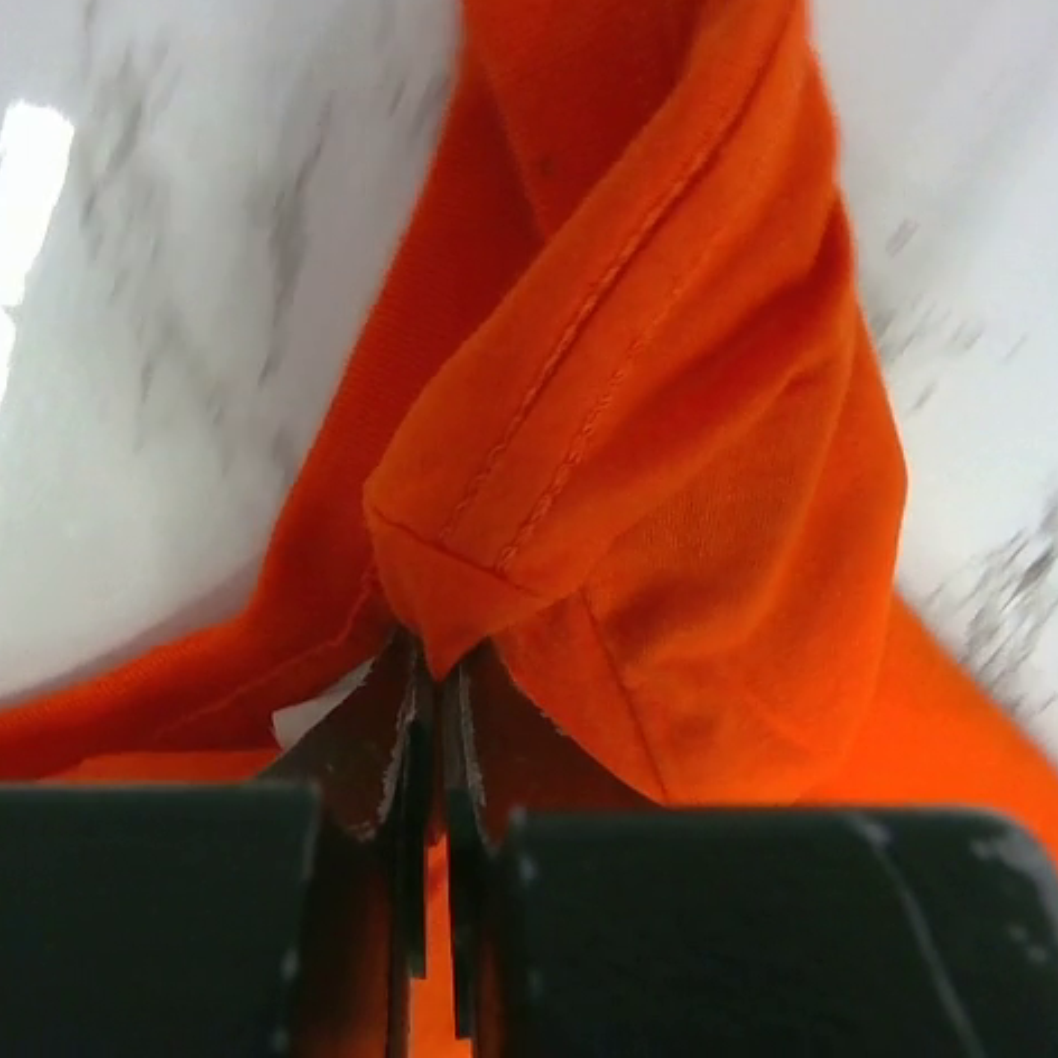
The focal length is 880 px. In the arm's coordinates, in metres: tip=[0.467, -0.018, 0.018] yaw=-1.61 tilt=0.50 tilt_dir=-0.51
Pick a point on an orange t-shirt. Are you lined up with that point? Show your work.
Orange t-shirt: pixel (684, 431)
Spot straight below the gripper: (434, 621)
Error right in the image: about 0.036 m
Error up in the image: about 0.037 m
Image right, in the arm's axes = (cos(yaw), sin(yaw)) = (cos(-1.61), sin(-1.61)) = (-0.039, -0.999)
Image up, in the arm's axes = (-sin(yaw), cos(yaw)) = (0.999, -0.039)
Move = error right * image right + error up * image up = 0.036 * (-0.039, -0.999) + 0.037 * (0.999, -0.039) = (0.036, -0.037) m
New position = tip + move = (0.467, -0.018) + (0.036, -0.037) = (0.503, -0.055) m
Length of the move = sqrt(0.036^2 + (-0.037)^2) = 0.052 m
Lined up (within 0.02 m)? 0.052 >= 0.02, so no
